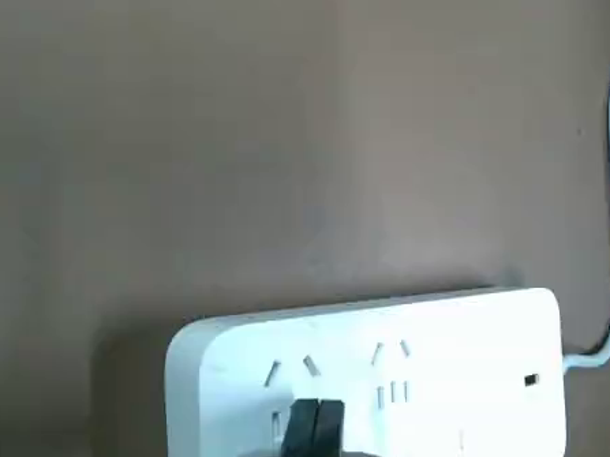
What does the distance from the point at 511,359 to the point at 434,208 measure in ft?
0.247

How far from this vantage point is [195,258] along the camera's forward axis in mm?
174

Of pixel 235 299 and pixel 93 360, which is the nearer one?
pixel 93 360

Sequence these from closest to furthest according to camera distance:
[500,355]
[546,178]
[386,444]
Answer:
[386,444], [500,355], [546,178]

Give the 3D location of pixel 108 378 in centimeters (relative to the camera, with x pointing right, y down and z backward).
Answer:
(-5.6, 4.3, -15.5)

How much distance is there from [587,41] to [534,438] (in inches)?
10.45

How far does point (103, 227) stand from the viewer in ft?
0.521

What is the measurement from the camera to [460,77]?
0.261 m

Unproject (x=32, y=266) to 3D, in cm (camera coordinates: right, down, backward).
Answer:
(-7.3, 1.0, -14.7)

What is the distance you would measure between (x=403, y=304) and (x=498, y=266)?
0.340 ft

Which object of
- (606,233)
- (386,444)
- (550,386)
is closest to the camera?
(386,444)

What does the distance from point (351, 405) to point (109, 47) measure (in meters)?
0.133

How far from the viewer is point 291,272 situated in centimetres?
19.4

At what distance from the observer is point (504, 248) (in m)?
0.269

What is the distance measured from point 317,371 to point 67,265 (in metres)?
0.078

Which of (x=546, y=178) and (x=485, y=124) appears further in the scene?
(x=546, y=178)

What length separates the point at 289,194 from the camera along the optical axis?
197 millimetres

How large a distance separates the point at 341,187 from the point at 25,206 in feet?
0.361

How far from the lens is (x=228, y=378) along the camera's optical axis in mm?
146

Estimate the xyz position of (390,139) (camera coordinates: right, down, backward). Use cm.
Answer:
(3.7, -3.8, -22.9)

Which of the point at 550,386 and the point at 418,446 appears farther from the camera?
the point at 550,386

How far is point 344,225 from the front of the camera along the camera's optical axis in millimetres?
210

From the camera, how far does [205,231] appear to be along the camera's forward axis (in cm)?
17.7
